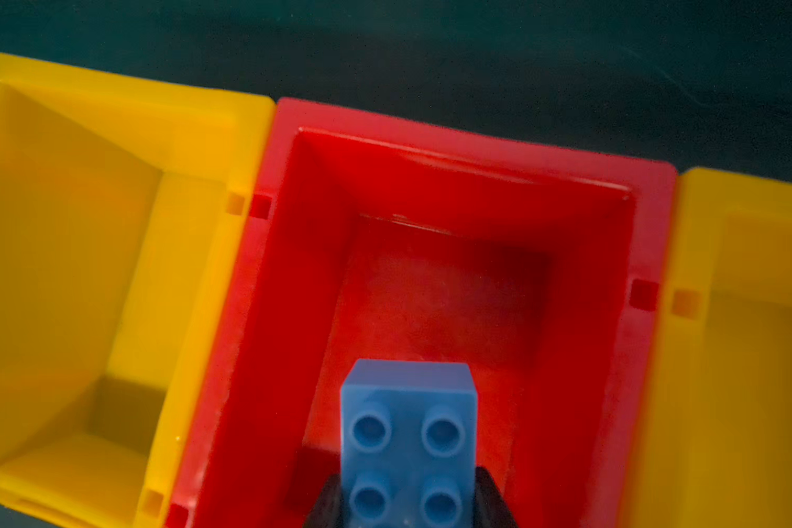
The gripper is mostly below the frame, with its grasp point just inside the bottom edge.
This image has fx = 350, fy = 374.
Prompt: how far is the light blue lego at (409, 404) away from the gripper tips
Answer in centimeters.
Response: 3

